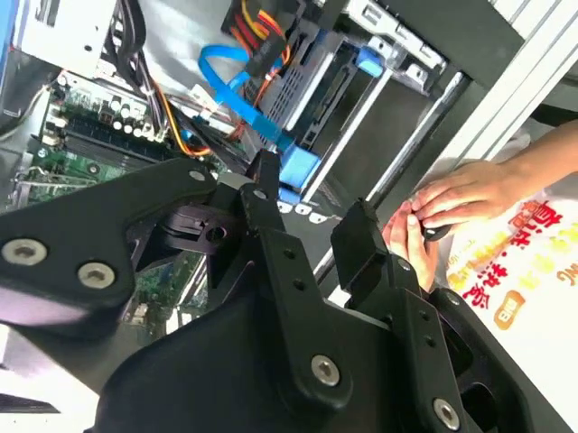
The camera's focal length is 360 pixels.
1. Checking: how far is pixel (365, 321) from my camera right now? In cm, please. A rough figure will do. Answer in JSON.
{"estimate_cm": 9}
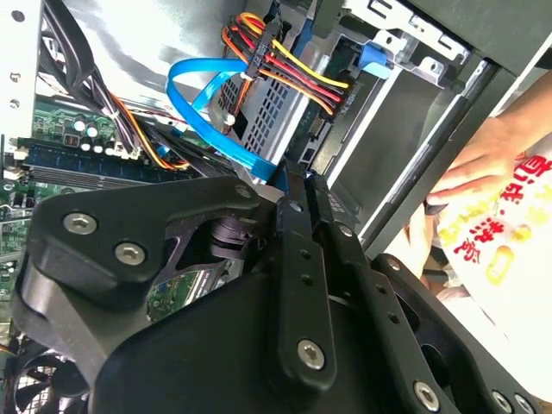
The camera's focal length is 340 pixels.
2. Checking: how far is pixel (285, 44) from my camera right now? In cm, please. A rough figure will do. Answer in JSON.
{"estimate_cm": 21}
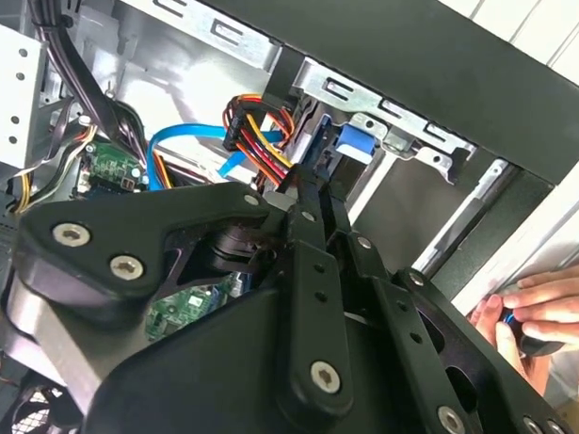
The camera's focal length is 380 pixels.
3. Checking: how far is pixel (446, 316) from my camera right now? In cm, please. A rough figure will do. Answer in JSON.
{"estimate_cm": 11}
